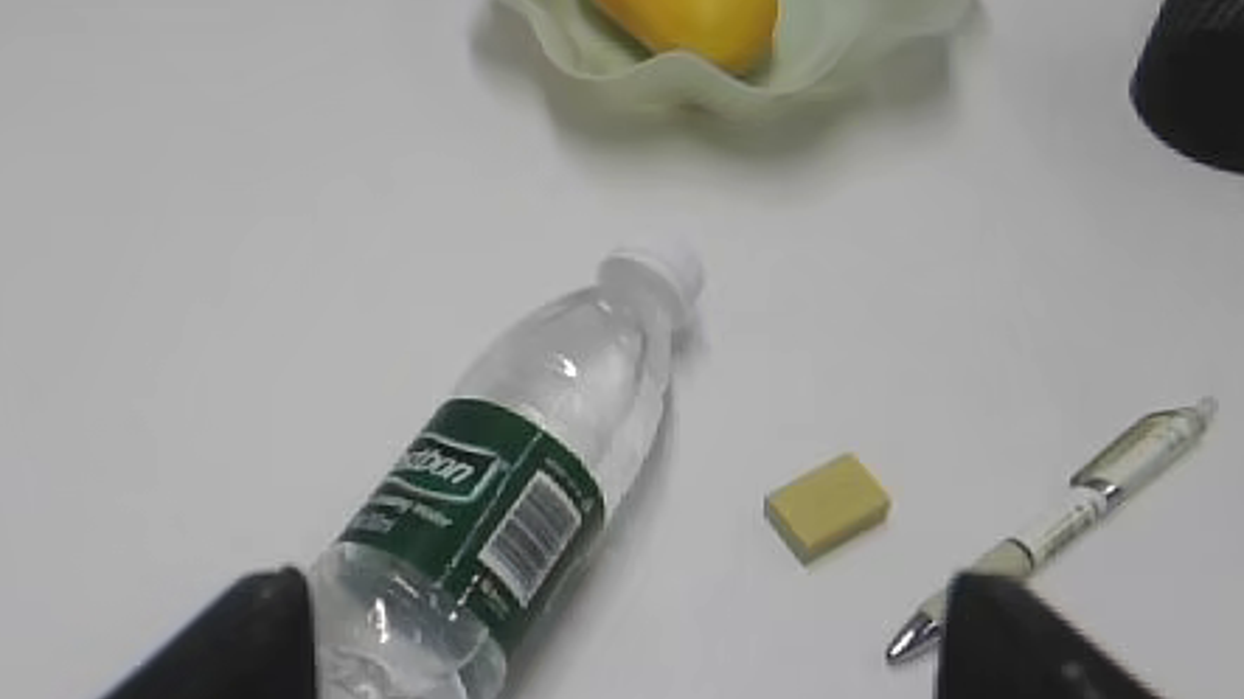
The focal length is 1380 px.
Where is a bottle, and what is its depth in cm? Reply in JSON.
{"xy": [481, 526], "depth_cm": 35.8}
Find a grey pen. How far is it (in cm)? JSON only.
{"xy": [1161, 436], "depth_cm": 44.1}
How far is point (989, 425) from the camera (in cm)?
45.1
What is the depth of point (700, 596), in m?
0.409
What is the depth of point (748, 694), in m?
0.389
